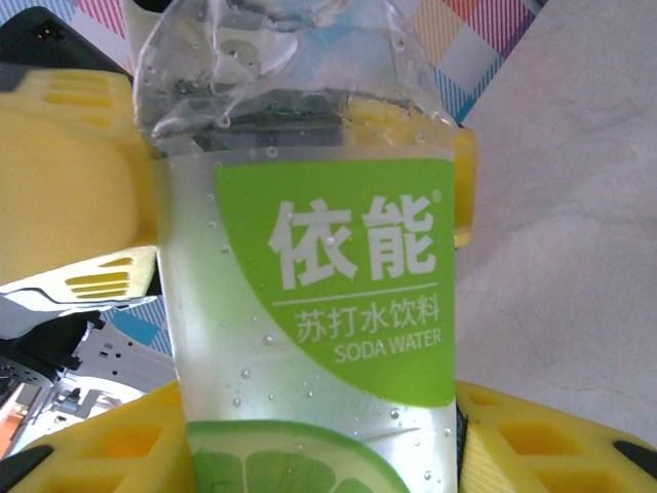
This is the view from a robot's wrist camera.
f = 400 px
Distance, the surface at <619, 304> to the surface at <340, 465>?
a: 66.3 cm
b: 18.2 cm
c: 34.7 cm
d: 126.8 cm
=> c
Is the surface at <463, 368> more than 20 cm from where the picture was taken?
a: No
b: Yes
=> b
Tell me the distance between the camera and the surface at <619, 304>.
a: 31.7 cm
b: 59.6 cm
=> a
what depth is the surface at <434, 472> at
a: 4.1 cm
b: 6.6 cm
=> b
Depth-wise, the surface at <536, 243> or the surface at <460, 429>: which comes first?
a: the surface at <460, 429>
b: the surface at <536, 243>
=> a
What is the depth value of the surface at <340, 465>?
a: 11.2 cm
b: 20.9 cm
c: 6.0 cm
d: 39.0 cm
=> c
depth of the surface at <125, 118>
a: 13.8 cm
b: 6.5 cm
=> b
